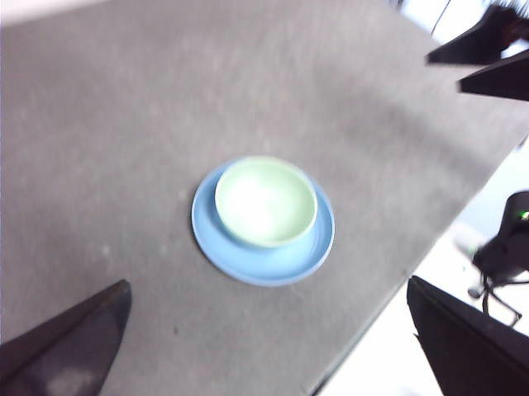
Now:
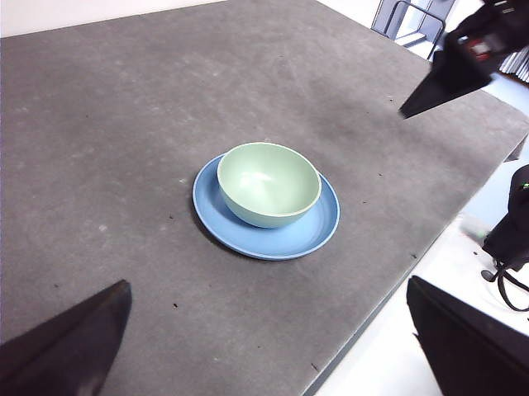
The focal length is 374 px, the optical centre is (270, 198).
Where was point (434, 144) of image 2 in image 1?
[436, 144]
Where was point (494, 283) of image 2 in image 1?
[479, 301]
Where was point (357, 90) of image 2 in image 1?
[362, 79]
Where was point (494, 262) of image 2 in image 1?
[481, 279]
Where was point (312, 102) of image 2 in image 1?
[315, 97]
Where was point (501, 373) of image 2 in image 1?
on the gripper
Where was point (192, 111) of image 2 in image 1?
[191, 112]
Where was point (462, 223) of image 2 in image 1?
[455, 236]
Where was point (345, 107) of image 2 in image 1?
[349, 102]
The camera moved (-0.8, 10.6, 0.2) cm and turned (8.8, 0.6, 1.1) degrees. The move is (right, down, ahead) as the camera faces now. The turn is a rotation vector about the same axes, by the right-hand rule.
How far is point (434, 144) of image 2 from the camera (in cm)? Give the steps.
Match in image 1: (436, 144)
Lens distortion: small
Without the rotation = (436, 144) rotated by (-8.8, -0.6, -1.1) degrees = (429, 199)
Disparity in y = 199 - 144 = 55 px
Pixels from centre = 199 - 198 = 1 px
Depth = (focal length × move down - pixels from centre × move ahead) / disparity = (374 × 10.6 - 1 × 0.2) / 55 = (3964.4 - 0.2) / 55 = 3964.2 / 55 = 72.1 cm
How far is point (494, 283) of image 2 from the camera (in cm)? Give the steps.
Match in image 1: (479, 301)
Lens distortion: small
Without the rotation = (479, 301) rotated by (-8.8, -0.6, -1.1) degrees = (488, 361)
Disparity in y = 361 - 283 = 78 px
Pixels from centre = 361 - 198 = 163 px
Depth = (focal length × move down - pixels from centre × move ahead) / disparity = (374 × 10.6 - 163 × 0.2) / 78 = (3964.4 - 32.6) / 78 = 3931.8 / 78 = 50.4 cm
